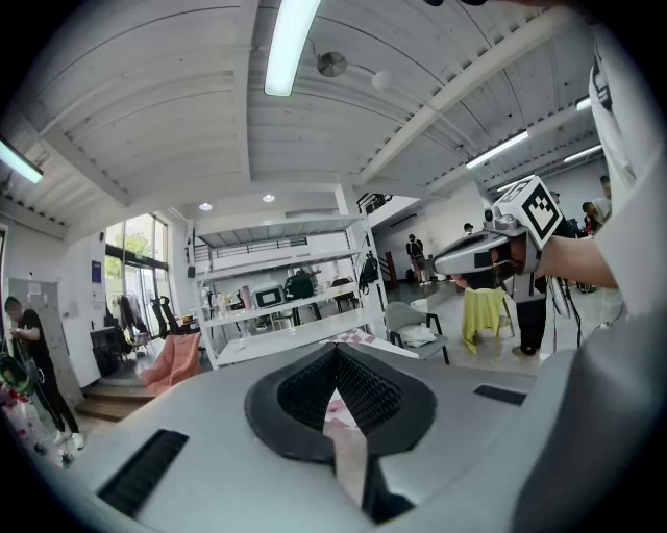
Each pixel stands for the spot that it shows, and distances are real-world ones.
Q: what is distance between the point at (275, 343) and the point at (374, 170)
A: 9.2 ft
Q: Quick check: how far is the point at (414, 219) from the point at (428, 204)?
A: 2.3 ft
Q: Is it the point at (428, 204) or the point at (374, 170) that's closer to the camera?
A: the point at (374, 170)
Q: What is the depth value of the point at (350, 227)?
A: 7.8 ft
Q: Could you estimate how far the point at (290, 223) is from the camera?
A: 5.3 ft
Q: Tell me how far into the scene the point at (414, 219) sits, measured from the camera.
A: 16.0 ft
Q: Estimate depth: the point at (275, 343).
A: 4.9 ft
